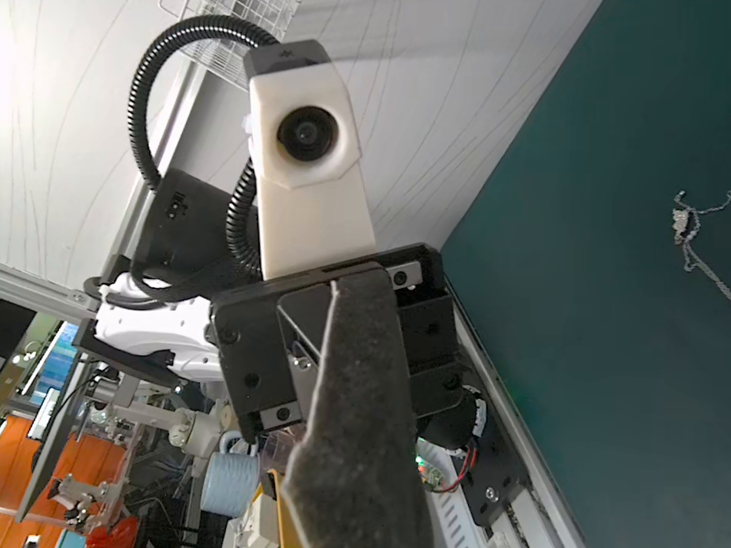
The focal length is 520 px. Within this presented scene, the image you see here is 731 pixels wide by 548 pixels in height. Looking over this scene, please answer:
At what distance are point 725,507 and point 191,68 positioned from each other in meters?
0.594

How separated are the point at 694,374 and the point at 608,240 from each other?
0.497 feet

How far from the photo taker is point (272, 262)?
18.9 cm

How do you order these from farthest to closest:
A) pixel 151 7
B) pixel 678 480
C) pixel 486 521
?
pixel 151 7 > pixel 486 521 > pixel 678 480

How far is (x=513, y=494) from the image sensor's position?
0.441 metres

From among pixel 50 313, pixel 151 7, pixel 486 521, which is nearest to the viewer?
pixel 486 521

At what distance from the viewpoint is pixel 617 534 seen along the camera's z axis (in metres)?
0.357

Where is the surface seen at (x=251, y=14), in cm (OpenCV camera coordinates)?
(-12.4, -26.2, 57.9)

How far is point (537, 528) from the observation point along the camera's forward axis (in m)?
0.411

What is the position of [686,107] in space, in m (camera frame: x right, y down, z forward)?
(0.279, -0.134, 0.465)

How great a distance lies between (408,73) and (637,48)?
0.251 metres

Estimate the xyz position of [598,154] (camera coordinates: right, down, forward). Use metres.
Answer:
(0.237, -0.111, 0.538)

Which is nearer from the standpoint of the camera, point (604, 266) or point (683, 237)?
point (683, 237)

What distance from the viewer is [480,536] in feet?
1.501

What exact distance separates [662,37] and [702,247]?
0.796 ft

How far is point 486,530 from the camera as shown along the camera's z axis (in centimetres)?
45.8

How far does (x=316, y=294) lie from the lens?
0.175 meters

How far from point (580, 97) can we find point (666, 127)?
147mm

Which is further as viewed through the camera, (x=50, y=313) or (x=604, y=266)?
(x=50, y=313)

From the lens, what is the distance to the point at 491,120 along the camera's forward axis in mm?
696

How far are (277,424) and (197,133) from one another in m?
0.489

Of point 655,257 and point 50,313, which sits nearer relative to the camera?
point 655,257

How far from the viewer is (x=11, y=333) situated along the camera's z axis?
763 mm
